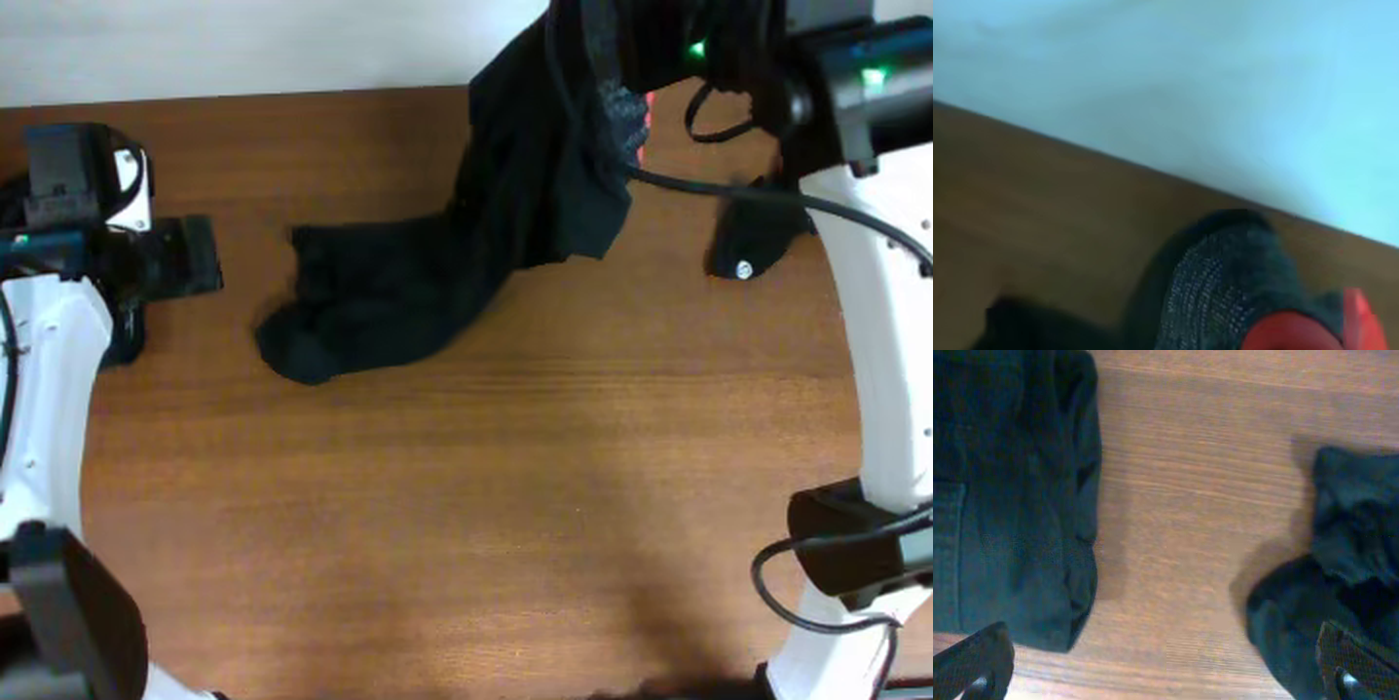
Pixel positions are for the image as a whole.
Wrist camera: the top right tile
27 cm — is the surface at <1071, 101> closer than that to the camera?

Nope.

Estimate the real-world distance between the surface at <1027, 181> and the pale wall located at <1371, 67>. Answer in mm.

Straight line: 446 mm.

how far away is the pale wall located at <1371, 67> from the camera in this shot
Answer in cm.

It's about 34.5 cm away.

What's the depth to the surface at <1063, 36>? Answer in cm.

Its depth is about 49.4 cm.

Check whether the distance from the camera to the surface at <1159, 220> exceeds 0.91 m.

Nope.

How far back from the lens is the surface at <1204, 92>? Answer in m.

Looks like 0.460 m.

